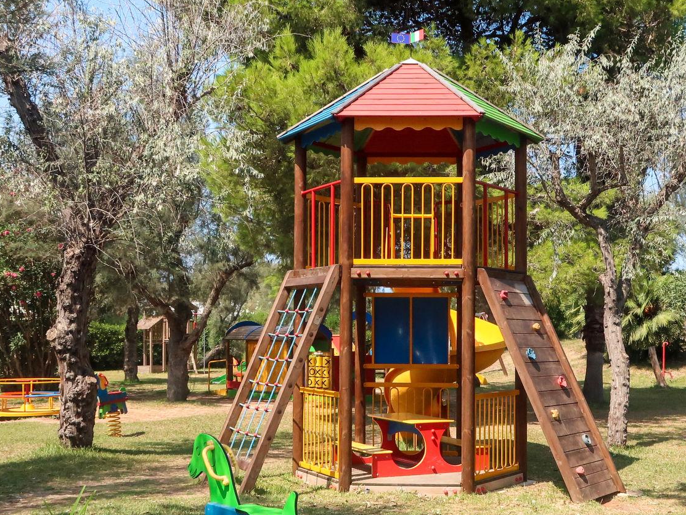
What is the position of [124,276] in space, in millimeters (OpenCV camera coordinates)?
(-5031, 438, 20833)

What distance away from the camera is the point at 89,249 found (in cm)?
1353

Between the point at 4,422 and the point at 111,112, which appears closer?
the point at 111,112

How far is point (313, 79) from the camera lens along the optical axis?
16.9 m

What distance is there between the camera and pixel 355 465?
12.6 metres

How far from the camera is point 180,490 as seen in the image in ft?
33.9

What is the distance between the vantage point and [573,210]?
534 inches

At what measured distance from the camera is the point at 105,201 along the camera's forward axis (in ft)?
44.4

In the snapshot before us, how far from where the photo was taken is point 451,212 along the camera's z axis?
1292 cm

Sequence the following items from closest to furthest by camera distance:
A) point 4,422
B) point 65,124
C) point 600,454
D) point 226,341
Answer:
point 600,454 < point 65,124 < point 4,422 < point 226,341

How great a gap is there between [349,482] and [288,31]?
1017 cm

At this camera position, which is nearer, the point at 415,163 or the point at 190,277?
the point at 415,163

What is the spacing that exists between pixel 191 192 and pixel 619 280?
29.1ft

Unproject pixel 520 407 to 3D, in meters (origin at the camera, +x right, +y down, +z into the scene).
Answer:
(2.35, 1.99, 11.22)

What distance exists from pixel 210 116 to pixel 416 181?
6.94m

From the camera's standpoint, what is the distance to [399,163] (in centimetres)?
1536

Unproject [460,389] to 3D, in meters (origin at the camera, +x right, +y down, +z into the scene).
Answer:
(1.51, 1.69, 10.96)

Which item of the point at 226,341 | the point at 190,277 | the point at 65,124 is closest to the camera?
the point at 65,124

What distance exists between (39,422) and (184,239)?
7253mm

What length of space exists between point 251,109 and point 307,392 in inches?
288

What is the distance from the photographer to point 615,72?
19.2 meters

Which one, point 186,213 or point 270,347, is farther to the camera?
point 186,213

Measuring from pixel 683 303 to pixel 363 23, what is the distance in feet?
53.5
